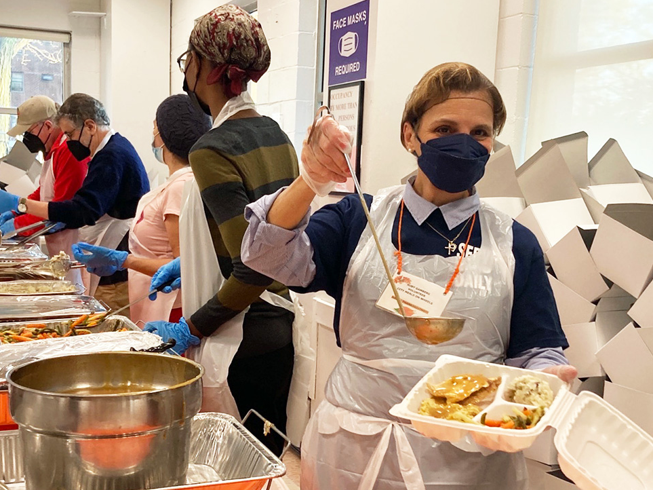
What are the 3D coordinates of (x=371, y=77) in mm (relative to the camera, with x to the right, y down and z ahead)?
(165, -616, 2490)

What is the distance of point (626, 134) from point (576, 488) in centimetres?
112

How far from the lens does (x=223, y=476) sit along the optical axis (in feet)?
3.25

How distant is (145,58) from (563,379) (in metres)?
5.54

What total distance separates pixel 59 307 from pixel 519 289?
4.46ft

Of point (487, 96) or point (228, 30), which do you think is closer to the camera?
point (487, 96)

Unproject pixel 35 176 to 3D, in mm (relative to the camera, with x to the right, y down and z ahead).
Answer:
(-2386, -559, 5562)

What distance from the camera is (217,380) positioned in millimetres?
1817

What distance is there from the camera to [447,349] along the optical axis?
1.35 m

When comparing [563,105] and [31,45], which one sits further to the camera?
[31,45]

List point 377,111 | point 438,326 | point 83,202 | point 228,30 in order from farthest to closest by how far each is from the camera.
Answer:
1. point 83,202
2. point 377,111
3. point 228,30
4. point 438,326

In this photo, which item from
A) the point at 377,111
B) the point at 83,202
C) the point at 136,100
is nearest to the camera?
the point at 377,111

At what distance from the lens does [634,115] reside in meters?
2.16

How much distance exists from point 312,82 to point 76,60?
158 inches

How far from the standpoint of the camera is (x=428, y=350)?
1357mm

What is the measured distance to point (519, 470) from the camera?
4.58 feet

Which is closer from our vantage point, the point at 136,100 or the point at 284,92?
the point at 284,92

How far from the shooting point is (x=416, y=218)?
56.5 inches

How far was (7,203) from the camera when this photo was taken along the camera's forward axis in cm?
428

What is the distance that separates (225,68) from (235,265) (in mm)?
544

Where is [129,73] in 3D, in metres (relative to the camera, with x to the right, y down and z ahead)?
(-1.73, -1.50, 5.94)

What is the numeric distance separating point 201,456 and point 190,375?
152 mm

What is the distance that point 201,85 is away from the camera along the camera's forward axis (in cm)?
188
